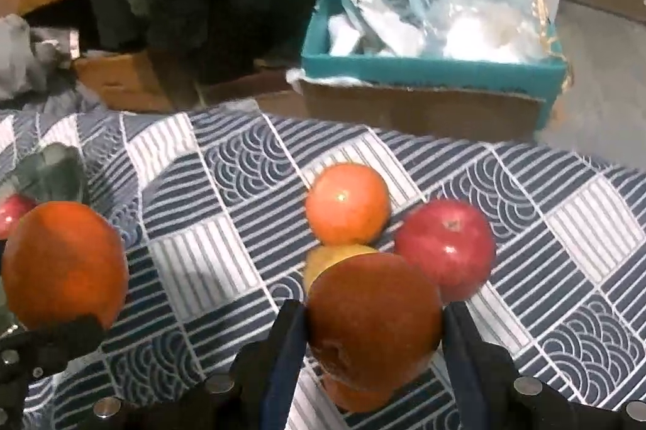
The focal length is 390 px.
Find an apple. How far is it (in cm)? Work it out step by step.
Location: (447, 237)
Opposite edges: (416, 208), (485, 281)
Size in pixels = √((485 - 416)² + (281 - 208)²) = 100 px
Actual size ≈ 6.6 cm
Depth = focal length × actual size / size in pixels = 390 × 6.6 / 100 = 25.7 cm
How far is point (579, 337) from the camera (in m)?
0.254
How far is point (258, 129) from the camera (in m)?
0.347
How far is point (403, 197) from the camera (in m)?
0.315
